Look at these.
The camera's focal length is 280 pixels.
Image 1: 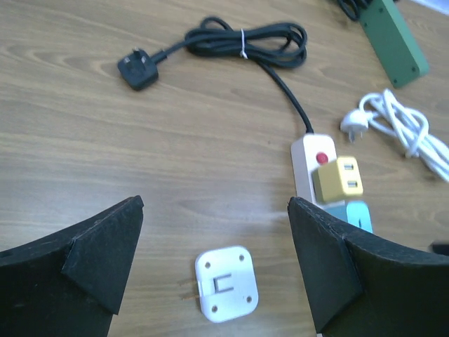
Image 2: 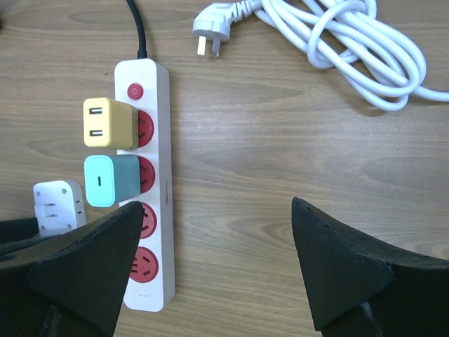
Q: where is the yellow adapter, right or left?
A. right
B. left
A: B
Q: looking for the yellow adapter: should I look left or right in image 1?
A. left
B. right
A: B
